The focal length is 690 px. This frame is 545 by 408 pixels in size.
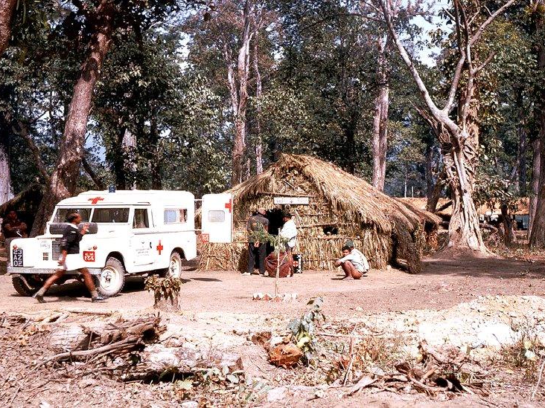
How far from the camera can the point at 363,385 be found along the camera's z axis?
7.14m

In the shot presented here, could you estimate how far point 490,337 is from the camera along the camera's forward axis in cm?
948

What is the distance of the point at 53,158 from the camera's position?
46.1 metres

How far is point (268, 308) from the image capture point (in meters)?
11.4

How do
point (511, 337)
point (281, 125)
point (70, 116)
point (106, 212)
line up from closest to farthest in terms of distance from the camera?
point (511, 337), point (106, 212), point (70, 116), point (281, 125)

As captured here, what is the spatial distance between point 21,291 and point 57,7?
8092mm

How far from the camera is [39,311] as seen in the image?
389 inches

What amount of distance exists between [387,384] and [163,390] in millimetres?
2331

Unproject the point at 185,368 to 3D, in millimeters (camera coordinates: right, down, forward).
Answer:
(-912, 1730, 7294)

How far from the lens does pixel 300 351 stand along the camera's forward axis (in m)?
7.87

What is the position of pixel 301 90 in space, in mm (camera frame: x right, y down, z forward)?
(1322, -5250, 31931)

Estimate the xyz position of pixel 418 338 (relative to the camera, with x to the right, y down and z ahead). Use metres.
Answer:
(1.95, 1.80, 9.24)

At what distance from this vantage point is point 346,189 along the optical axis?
758 inches

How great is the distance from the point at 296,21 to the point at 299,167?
14.3m

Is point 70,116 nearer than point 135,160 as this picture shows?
Yes

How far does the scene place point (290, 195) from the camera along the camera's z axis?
1923 cm

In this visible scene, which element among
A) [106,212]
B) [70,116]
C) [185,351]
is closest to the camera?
[185,351]

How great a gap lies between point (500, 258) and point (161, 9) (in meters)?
13.5

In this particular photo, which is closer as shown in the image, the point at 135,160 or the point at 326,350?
the point at 326,350

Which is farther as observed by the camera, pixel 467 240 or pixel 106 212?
pixel 467 240

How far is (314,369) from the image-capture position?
785 cm

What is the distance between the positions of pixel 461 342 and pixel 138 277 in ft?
31.0

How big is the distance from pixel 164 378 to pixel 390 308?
5.07 metres
